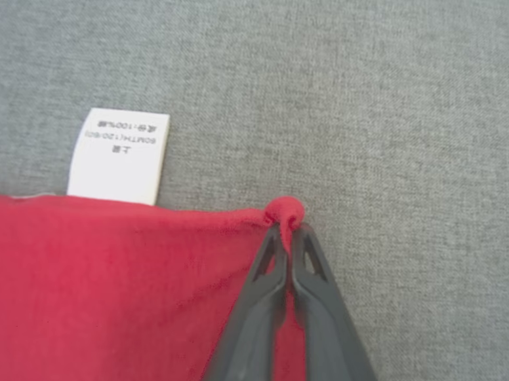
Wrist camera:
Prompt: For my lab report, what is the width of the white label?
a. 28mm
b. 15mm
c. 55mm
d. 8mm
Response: a

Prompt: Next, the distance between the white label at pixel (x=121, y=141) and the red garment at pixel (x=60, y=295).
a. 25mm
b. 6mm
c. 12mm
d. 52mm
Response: d

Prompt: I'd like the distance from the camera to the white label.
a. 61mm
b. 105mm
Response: b

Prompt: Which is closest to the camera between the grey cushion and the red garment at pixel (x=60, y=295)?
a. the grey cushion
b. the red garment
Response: b

